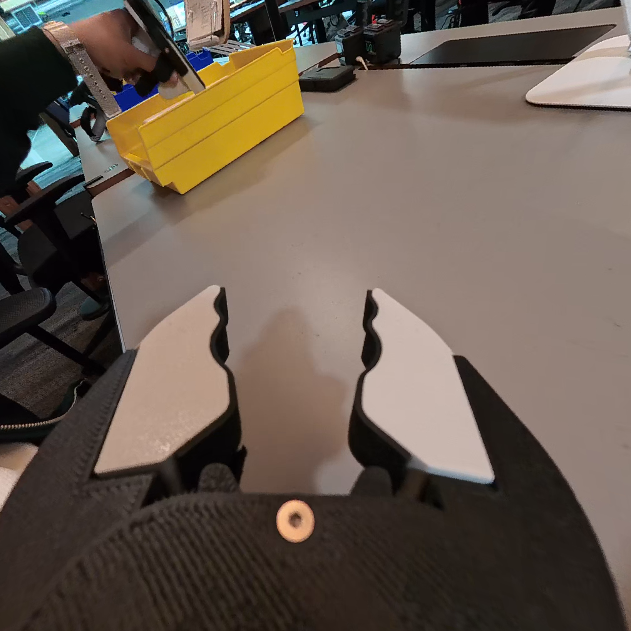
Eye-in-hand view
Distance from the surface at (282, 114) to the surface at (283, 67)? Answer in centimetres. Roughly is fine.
about 6 cm
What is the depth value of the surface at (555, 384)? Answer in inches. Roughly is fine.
about 6 in
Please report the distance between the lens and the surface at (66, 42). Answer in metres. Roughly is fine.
about 0.35 m
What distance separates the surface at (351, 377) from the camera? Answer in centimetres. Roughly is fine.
about 20 cm
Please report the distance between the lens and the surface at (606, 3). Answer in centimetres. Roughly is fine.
about 202 cm
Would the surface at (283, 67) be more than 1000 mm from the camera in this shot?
no
